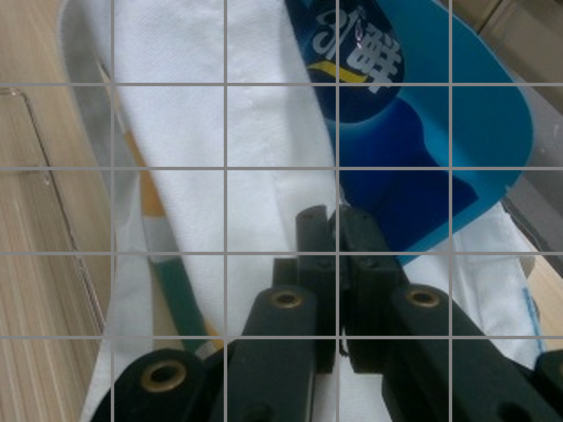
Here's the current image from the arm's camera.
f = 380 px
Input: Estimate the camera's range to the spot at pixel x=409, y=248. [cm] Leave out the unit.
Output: 16.7
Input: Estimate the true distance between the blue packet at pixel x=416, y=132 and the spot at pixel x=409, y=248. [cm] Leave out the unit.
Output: 5.1
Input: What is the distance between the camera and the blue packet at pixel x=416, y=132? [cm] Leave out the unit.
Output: 16.3
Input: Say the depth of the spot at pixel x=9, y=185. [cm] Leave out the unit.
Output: 30.7
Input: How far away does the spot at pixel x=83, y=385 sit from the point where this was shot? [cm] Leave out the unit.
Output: 24.2
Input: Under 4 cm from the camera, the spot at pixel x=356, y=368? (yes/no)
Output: No
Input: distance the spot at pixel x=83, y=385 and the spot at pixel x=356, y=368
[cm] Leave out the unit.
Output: 22.7
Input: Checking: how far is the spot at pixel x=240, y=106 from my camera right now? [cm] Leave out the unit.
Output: 14.2
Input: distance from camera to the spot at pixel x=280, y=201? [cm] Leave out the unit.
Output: 14.0
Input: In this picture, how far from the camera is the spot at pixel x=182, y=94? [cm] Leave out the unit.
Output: 13.2
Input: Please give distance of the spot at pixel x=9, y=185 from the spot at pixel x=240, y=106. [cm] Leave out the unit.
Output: 25.9
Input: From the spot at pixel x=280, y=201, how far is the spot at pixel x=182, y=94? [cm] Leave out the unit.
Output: 5.0
